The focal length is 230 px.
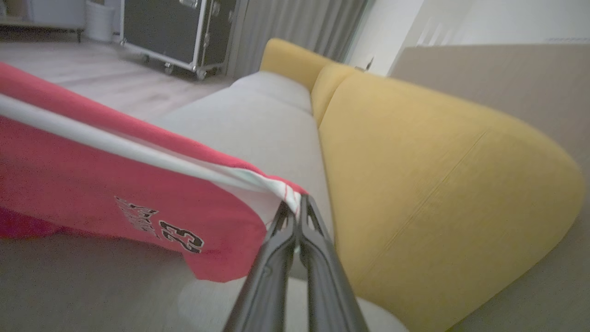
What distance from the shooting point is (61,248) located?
0.24m

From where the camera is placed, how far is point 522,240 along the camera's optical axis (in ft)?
1.20

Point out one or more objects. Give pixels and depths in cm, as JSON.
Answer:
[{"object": "black wheeled case", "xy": [175, 27], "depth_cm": 196.7}]

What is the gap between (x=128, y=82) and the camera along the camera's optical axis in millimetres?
1684

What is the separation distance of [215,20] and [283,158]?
7.538 ft

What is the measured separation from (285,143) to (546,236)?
66.6 cm

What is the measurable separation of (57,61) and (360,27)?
2.95m

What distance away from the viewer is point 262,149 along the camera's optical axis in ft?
2.22

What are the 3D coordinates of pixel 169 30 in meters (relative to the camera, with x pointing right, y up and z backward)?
(-1.118, 1.372, -1.977)

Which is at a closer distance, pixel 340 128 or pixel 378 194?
pixel 378 194

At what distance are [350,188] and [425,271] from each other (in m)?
0.25

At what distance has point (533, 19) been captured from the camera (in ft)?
2.77

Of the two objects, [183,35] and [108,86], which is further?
[183,35]

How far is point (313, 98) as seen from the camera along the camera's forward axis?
1913 millimetres

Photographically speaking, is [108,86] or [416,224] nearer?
[416,224]

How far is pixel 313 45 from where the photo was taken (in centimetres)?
298.8

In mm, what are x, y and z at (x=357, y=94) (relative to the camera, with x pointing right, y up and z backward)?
(246, 352, -889)

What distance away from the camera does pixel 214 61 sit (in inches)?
100.07
